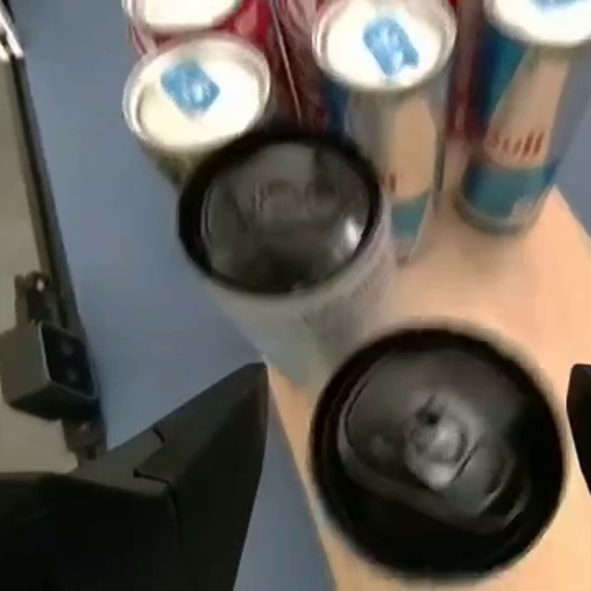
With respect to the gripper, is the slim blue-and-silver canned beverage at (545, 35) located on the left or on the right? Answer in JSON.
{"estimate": "right"}

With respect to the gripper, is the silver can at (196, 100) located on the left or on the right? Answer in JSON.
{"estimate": "left"}

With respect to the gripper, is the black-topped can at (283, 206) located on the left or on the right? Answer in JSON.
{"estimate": "left"}

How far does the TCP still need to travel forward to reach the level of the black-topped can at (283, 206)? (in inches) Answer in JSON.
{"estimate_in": 1.7}

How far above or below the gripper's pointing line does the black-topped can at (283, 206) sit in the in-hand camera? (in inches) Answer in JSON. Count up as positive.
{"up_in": 1.1}

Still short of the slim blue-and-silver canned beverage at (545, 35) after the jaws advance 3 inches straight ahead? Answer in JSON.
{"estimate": true}

